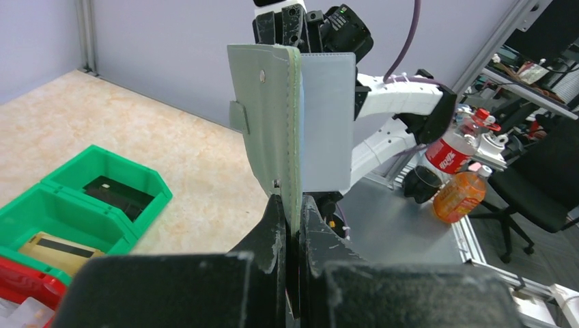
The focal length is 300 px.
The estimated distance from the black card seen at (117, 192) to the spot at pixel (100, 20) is 0.560 m.
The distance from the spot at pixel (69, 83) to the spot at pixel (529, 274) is 2.986 m.
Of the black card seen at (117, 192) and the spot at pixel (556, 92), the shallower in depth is the black card seen at (117, 192).
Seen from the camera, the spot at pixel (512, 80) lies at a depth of 0.906 m.
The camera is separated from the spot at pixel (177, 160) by 0.736 m.
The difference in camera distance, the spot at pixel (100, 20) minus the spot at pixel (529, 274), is -1.386 m.
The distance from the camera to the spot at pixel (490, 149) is 1.295 m.
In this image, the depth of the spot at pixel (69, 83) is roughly 0.807 m.
